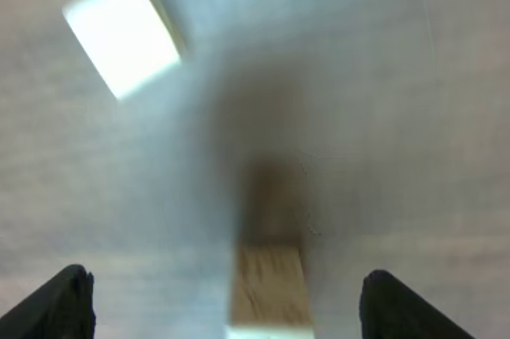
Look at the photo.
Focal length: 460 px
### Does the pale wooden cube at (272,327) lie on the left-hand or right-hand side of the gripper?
right

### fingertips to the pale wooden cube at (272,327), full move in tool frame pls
Right: 0.5 inches; down: 2.4 inches; forward: 1.8 inches.

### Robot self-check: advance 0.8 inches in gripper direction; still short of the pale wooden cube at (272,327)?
Yes.

